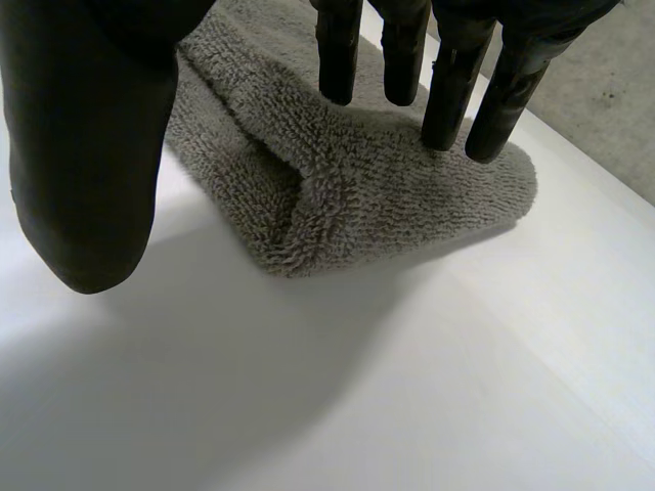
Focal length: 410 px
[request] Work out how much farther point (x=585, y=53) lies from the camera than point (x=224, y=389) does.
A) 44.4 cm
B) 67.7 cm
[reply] A) 44.4 cm
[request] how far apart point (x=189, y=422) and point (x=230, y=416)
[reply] 1.2 cm
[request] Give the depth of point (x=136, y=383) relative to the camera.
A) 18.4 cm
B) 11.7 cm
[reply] B) 11.7 cm
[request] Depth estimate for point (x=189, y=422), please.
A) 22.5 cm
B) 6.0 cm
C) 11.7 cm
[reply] C) 11.7 cm
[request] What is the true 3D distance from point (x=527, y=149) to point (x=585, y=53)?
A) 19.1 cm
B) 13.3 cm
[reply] A) 19.1 cm
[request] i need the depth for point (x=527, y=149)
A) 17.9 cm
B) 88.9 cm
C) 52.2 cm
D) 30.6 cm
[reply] C) 52.2 cm
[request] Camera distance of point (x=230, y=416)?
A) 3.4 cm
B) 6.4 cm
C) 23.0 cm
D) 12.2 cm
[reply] D) 12.2 cm
